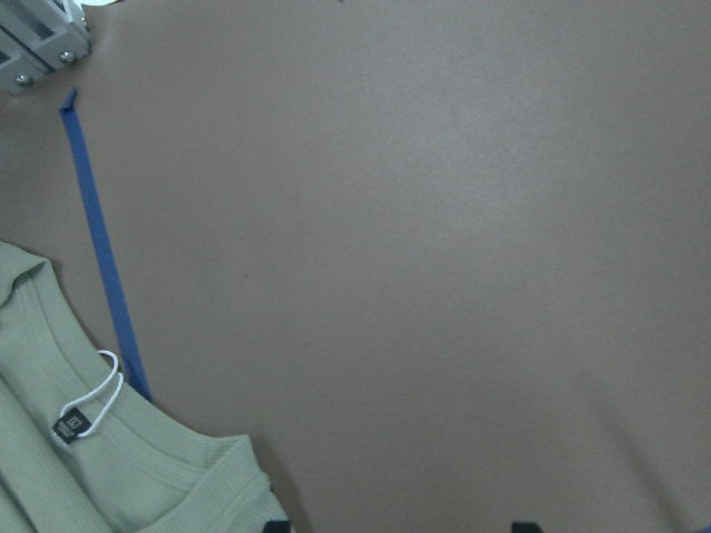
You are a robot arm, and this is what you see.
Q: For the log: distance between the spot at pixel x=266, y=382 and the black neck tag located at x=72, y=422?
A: Just about 106 millimetres.
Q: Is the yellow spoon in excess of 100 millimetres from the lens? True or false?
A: The camera can't see the yellow spoon from here.
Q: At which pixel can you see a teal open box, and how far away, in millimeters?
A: This image doesn't seem to have a teal open box in it.
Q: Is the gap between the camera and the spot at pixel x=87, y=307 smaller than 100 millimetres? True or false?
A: false
